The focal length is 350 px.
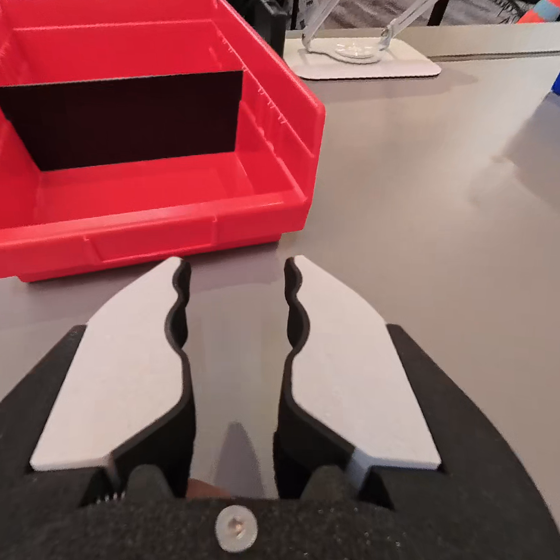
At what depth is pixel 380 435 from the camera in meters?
0.067

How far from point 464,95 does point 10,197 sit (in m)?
0.548

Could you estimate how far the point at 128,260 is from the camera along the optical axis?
212mm

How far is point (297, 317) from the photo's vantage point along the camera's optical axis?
3.90 inches

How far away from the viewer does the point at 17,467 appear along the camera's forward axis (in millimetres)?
54

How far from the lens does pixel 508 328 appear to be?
24.5 cm

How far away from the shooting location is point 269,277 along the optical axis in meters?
0.250

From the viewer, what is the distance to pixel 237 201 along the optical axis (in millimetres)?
218

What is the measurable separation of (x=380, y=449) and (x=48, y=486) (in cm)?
5.8

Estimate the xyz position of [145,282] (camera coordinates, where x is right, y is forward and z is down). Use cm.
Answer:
(-4.3, 10.5, 0.1)

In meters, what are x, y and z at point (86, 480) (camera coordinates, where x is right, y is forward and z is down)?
(-0.033, 0.054, 0.034)

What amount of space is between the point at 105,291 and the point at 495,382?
9.78 inches

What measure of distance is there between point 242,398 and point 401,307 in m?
0.126

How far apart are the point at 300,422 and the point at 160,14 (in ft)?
1.427

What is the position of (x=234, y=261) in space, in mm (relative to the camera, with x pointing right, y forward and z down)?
(-36, 256, -13)

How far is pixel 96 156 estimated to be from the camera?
11.90 inches

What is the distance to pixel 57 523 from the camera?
45 mm

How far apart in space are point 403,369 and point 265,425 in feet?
0.392
